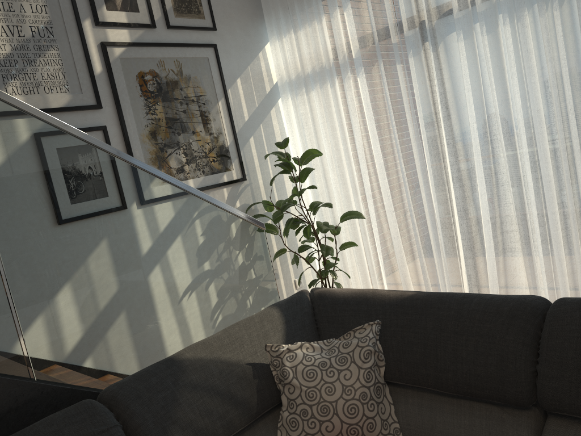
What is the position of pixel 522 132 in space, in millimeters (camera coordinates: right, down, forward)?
(1286, -474, 2793)

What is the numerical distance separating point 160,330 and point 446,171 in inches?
85.7

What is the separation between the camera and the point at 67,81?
2808mm

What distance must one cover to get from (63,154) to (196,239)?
582 mm

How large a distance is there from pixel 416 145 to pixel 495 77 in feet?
2.05

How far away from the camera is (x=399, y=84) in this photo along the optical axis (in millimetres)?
3321

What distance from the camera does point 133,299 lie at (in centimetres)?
178

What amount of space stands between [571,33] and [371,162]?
1429 mm

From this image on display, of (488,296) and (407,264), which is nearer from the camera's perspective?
(488,296)

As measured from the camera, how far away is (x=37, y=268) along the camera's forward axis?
1.56m

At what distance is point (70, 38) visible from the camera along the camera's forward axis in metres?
2.83

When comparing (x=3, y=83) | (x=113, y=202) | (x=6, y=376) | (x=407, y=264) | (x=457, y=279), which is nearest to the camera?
(x=6, y=376)

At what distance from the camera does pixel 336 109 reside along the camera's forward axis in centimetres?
355

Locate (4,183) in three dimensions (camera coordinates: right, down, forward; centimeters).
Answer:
(-86, -10, 151)

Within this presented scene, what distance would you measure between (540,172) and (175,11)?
8.23 ft

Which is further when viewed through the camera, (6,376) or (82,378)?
(82,378)

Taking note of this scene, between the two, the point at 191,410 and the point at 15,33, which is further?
the point at 15,33

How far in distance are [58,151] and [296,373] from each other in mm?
1052

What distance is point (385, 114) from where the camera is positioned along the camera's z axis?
11.3ft

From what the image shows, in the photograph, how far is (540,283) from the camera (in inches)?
119

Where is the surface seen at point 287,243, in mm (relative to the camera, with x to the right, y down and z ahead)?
(-25, 199, 3966)

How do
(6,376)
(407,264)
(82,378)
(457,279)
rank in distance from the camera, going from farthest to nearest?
1. (407,264)
2. (457,279)
3. (82,378)
4. (6,376)

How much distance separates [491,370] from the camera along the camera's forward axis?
1.41m
